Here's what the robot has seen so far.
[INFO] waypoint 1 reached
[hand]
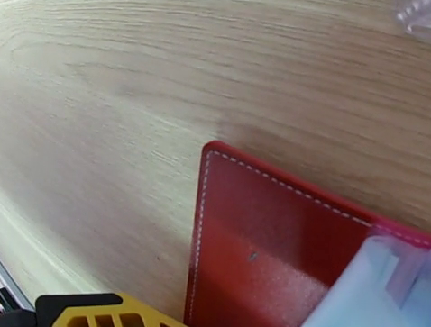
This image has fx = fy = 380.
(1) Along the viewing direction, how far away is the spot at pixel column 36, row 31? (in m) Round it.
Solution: 0.21 metres
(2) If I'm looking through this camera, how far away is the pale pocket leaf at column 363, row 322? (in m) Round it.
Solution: 0.09 metres
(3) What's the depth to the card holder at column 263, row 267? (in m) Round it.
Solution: 0.12 metres
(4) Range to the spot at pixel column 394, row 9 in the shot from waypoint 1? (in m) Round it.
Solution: 0.09 metres
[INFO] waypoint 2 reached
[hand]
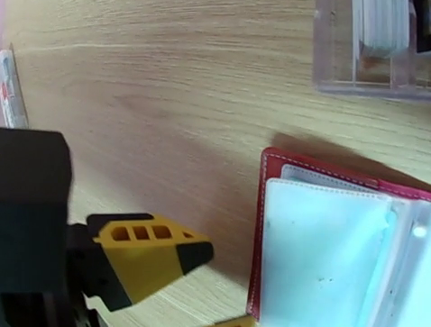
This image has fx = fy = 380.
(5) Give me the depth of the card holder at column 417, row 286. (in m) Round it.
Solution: 0.14 metres
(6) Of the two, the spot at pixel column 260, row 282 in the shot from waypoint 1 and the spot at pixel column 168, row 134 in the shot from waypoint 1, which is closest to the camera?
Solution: The spot at pixel column 260, row 282 in the shot from waypoint 1
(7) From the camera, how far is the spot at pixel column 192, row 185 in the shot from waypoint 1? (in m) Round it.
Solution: 0.14 metres
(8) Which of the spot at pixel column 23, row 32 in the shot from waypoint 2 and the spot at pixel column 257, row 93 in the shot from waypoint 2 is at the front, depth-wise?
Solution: The spot at pixel column 257, row 93 in the shot from waypoint 2
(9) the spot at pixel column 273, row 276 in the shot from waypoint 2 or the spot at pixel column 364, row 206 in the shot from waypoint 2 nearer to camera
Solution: The spot at pixel column 364, row 206 in the shot from waypoint 2
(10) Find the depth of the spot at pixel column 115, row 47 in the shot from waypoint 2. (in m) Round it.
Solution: 0.26 metres
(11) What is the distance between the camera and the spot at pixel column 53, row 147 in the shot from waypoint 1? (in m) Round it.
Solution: 0.21 metres
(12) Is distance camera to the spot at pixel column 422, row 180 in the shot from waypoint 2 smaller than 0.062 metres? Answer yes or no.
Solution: No
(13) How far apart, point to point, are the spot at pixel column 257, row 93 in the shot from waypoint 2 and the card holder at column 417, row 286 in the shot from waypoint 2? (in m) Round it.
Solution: 0.12 metres
